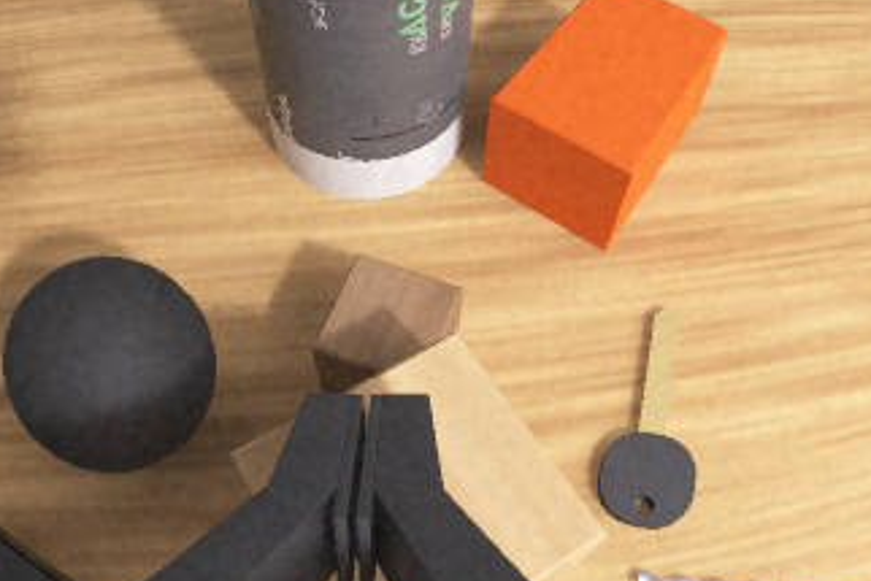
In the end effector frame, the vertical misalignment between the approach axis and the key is 3cm down.
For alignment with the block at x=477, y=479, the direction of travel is right.
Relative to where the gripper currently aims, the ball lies 5cm left and 0cm up.
